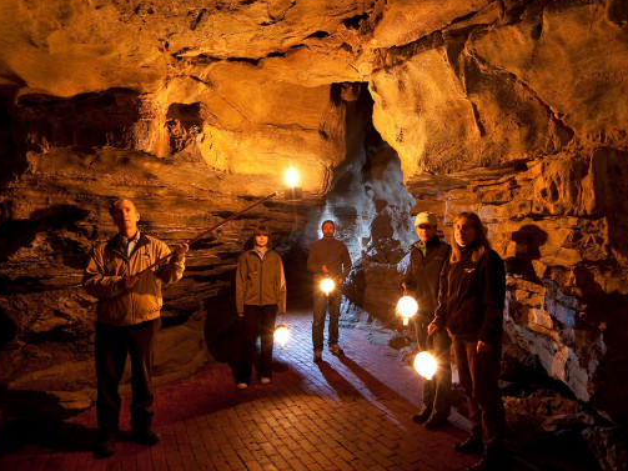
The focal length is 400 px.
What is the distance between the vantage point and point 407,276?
5.05 metres

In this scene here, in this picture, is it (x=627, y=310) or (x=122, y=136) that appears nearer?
(x=627, y=310)

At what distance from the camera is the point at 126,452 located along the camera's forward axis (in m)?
4.13

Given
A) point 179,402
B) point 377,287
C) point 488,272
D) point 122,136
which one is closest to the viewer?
point 488,272

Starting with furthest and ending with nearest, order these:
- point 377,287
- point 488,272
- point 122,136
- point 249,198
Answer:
point 377,287 → point 249,198 → point 122,136 → point 488,272

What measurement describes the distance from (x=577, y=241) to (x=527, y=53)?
1.76 metres

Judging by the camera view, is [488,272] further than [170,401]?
No

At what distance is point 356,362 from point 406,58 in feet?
15.6

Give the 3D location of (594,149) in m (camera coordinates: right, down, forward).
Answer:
(2.49, -0.77, 3.48)

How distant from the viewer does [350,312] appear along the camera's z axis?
34.8ft

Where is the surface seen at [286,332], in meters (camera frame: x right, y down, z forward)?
(-0.39, 1.43, 6.02)

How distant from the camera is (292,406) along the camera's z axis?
5131mm

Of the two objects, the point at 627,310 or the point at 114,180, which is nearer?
the point at 627,310

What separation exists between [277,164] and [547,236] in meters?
3.63

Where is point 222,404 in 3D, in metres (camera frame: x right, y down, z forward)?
(-1.16, 2.15, 5.28)

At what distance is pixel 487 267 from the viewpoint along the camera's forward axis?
11.7ft

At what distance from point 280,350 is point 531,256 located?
15.7 ft

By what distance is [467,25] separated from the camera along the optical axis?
147 inches

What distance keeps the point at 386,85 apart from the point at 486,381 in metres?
3.34

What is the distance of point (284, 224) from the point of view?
8.15 metres

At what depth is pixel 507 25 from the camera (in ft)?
11.3

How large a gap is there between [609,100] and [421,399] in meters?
3.98

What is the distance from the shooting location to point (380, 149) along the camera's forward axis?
1203 cm
